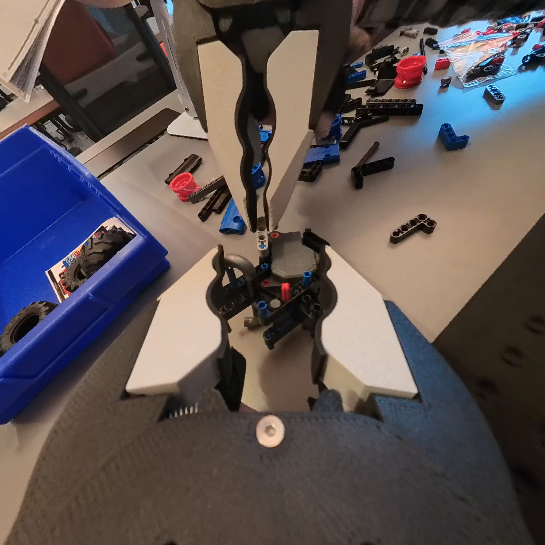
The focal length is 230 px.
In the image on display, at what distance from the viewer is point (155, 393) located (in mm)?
60

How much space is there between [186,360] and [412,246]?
174 millimetres

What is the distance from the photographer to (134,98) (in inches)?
43.50

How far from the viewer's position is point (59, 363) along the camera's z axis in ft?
0.616

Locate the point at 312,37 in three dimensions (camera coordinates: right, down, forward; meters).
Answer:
(0.019, -0.112, 0.109)

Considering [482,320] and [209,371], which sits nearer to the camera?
[209,371]

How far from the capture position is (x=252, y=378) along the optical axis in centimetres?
15.7

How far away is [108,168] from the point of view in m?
0.407

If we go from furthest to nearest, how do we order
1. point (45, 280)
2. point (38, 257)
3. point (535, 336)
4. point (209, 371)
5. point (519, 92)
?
point (38, 257) > point (45, 280) > point (519, 92) > point (535, 336) > point (209, 371)

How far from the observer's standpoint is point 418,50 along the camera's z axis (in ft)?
1.024

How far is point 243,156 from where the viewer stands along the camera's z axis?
0.136 m

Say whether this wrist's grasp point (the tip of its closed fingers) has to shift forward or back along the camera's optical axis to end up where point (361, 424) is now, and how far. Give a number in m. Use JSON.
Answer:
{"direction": "back", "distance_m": 0.102}

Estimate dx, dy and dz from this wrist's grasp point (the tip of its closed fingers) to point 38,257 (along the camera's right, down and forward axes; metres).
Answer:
(-0.322, -0.005, 0.162)

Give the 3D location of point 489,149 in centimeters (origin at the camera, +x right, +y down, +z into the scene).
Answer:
(18.8, -10.6, 19.8)

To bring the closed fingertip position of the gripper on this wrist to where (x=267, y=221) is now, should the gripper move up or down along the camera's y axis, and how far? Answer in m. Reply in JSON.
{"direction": "up", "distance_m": 0.018}

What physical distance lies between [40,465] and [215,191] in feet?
0.902

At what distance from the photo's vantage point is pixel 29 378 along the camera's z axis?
169mm

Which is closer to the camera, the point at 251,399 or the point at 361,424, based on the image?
the point at 361,424

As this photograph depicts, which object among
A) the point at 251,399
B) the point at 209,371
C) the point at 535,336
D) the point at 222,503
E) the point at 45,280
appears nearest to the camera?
the point at 222,503

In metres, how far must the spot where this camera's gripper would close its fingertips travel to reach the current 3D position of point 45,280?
0.309

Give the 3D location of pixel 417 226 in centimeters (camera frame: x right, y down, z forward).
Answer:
(11.0, -3.5, 17.3)

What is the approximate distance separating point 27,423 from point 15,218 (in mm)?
289

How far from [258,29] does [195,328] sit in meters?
0.156

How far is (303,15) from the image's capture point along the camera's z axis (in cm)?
10.7

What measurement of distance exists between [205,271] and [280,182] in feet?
0.230

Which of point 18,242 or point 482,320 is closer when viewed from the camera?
point 482,320

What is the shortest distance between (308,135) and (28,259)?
1.353 ft
